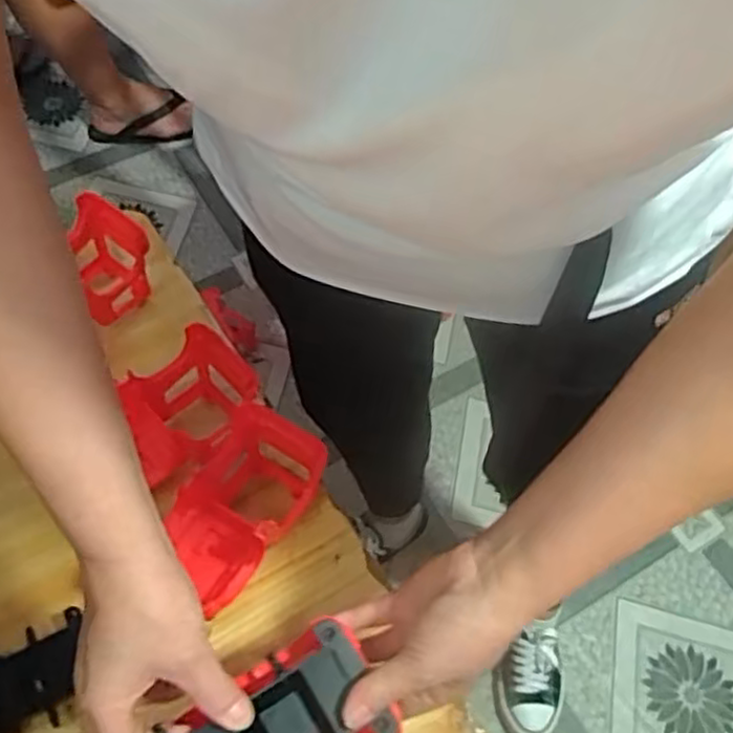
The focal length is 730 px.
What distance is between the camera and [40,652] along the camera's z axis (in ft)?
1.746

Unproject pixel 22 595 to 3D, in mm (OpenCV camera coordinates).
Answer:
(-272, 182, 576)

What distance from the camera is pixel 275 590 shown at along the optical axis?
58.1cm

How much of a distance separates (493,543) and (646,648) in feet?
2.885

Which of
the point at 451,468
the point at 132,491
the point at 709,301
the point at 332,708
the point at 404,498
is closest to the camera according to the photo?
the point at 709,301

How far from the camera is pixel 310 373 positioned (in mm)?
1138

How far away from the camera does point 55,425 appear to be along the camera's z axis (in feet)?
1.058

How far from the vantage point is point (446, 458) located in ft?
4.142

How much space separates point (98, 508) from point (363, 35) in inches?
9.52

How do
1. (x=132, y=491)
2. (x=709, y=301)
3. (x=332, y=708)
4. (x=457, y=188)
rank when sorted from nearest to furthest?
1. (x=457, y=188)
2. (x=709, y=301)
3. (x=132, y=491)
4. (x=332, y=708)

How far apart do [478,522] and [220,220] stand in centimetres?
79.9

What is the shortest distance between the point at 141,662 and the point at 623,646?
944 mm

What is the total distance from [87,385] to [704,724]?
3.540ft

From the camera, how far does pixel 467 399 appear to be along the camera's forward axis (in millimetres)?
1304

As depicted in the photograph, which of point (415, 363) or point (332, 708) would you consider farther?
point (415, 363)

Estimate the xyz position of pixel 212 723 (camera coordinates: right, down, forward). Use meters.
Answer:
(-0.079, 0.184, 0.368)

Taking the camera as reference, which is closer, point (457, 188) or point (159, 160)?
point (457, 188)

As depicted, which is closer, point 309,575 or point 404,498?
point 309,575

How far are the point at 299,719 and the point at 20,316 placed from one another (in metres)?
0.250

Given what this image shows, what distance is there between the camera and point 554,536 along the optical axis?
0.339m

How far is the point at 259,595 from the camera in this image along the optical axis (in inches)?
22.78

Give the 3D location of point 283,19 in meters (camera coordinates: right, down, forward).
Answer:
(-0.020, -0.084, 0.185)

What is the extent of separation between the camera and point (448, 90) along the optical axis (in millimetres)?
185
